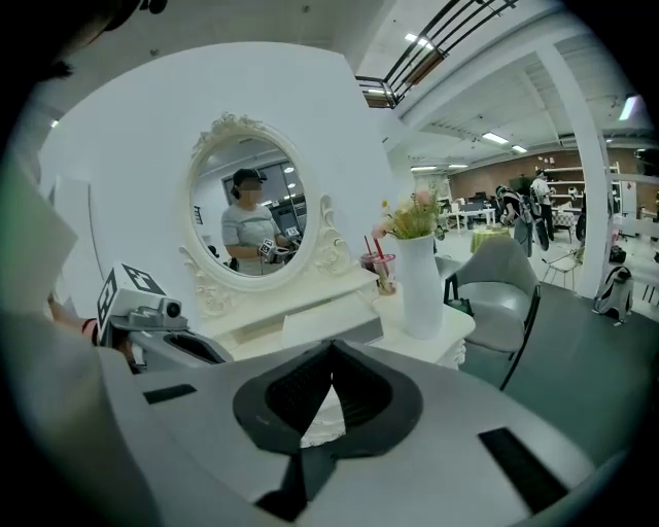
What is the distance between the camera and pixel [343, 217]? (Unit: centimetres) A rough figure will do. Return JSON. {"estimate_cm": 61}
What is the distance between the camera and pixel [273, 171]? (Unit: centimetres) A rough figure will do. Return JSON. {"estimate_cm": 54}
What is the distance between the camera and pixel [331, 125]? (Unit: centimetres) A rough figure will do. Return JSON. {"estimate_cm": 53}
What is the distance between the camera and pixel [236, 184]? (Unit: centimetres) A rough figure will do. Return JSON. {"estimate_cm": 51}
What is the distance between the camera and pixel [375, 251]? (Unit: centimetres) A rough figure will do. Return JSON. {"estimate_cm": 65}
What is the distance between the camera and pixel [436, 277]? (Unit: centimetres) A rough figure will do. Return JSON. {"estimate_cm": 28}
